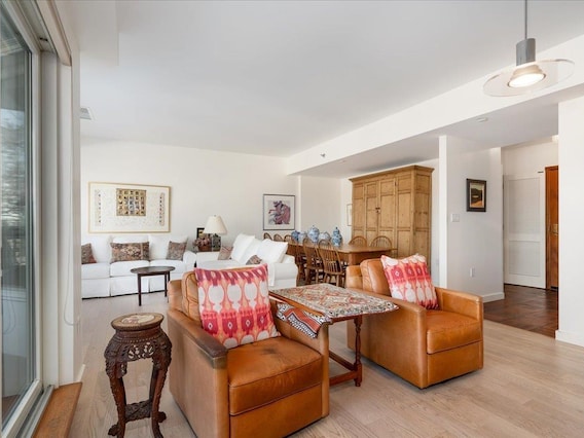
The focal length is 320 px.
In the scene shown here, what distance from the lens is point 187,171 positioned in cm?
620

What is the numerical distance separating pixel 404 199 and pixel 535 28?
3168mm

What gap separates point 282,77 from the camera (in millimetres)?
3228

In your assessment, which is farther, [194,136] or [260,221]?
[260,221]

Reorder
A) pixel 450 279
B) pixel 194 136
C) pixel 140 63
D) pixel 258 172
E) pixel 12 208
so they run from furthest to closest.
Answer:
pixel 258 172 → pixel 194 136 → pixel 450 279 → pixel 140 63 → pixel 12 208

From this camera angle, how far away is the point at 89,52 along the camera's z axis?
245 centimetres

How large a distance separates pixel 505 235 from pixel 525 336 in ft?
11.8

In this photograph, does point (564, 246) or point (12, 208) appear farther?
point (564, 246)

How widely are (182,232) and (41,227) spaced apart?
14.2 ft

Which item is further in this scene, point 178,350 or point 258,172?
point 258,172

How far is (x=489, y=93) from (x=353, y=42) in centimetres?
114

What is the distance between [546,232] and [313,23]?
5.70 metres

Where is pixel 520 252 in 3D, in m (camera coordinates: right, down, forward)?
(4.26, 0.62, 5.98)

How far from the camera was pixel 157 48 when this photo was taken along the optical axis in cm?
269

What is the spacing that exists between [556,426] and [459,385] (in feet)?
1.78

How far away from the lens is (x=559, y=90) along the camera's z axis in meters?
2.73

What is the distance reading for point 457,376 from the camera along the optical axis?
2339 millimetres

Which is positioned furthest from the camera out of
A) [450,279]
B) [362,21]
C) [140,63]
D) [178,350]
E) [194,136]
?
[194,136]

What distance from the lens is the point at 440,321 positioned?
90.1 inches

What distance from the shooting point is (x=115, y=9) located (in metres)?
2.04

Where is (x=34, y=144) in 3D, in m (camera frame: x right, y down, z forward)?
(-1.49, -0.43, 1.81)

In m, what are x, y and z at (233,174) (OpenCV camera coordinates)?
(-1.23, -0.94, 6.64)

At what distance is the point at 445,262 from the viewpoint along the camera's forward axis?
13.2 feet
